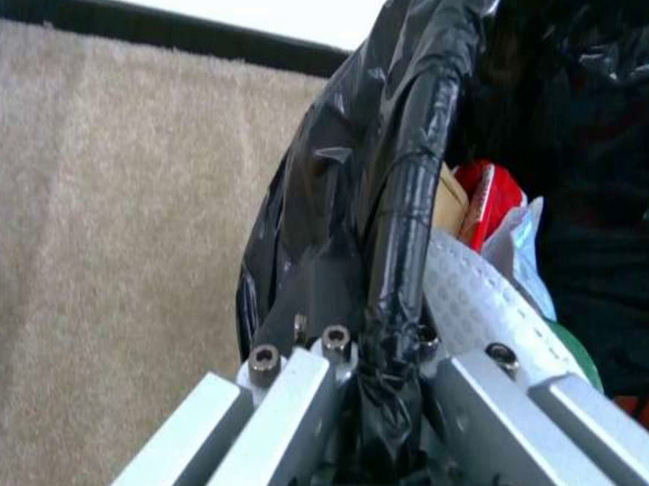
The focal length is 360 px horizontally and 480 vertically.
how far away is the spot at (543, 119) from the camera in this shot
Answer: 19.8 centimeters.
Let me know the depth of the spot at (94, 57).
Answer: 54.4 centimeters.
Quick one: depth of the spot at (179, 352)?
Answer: 41.6 centimeters.
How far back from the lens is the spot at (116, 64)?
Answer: 55.1 centimeters.
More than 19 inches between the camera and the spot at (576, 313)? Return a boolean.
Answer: False
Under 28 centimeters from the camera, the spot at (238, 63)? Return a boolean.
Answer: False
